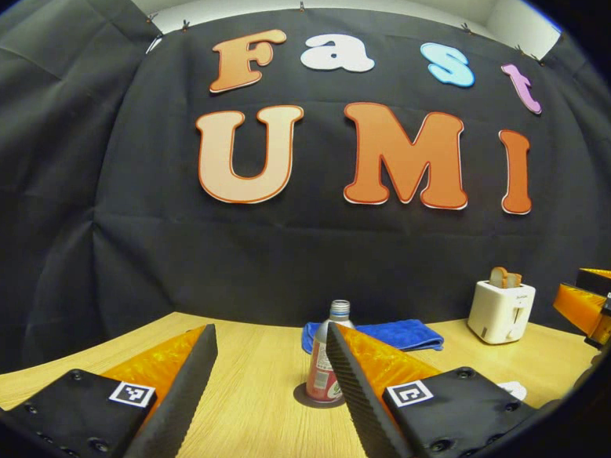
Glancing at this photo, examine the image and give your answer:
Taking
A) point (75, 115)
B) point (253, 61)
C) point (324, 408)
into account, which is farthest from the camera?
point (253, 61)

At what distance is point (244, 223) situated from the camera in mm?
620

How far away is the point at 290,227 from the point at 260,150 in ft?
0.801

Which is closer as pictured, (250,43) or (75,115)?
(75,115)

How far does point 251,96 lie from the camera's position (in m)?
0.623

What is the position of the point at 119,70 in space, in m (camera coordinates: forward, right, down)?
(0.540, -0.647, -0.667)

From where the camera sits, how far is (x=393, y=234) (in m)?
0.637

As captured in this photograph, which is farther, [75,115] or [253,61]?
[253,61]

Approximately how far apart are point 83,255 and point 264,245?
0.540 meters

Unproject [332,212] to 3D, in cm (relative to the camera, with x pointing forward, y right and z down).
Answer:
(63.0, 7.0, -4.6)

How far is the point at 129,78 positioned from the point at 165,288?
878mm

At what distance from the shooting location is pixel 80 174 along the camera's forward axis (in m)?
0.495

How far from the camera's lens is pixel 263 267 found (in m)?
0.623

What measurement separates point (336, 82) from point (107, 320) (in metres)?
1.107

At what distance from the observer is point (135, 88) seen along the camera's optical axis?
0.598 meters

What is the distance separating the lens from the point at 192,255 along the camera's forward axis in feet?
2.016

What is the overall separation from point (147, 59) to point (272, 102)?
60.2cm

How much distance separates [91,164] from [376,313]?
974mm

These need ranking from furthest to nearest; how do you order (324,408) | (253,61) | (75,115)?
(253,61), (75,115), (324,408)

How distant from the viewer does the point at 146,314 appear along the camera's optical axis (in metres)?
0.592

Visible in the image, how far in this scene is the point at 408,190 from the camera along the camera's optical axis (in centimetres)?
61.9

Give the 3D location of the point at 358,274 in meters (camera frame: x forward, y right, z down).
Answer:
(0.637, 0.141, 0.133)
